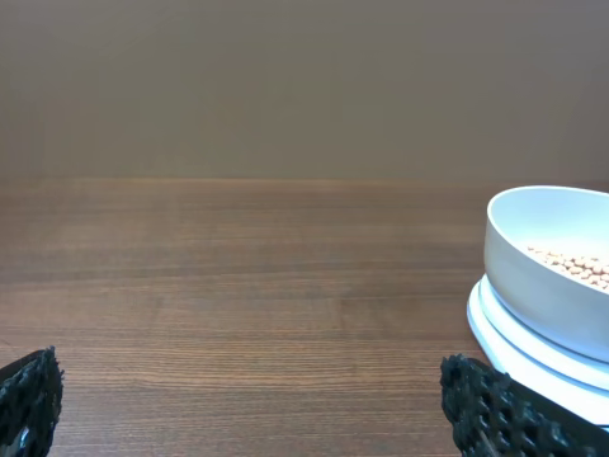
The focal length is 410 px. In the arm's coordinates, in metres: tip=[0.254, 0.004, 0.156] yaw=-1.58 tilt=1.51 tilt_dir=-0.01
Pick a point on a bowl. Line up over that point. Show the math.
Bowl: pixel (589, 222)
Going straight down, the gripper lands: below the picture
Error right in the picture ≈ 0.280 m
Error up in the picture ≈ 0.242 m
Picture right, in the arm's axes = (cos(yaw), sin(yaw)) = (cos(-1.58), sin(-1.58)) = (-0.009, -1.000)
Picture up, in the arm's axes = (-sin(yaw), cos(yaw)) = (1.000, -0.009)
Move = error right * picture right + error up * picture up = 0.280 * (-0.009, -1.000) + 0.242 * (1.000, -0.009) = (0.239, -0.282) m
Target = tip + move = (0.254, 0.004) + (0.239, -0.282) = (0.493, -0.278) m
Length of the move = sqrt(0.239^2 + (-0.282)^2) = 0.370 m
Lined up to begin with (within 0.02 m)? 0.370 >= 0.02, so no
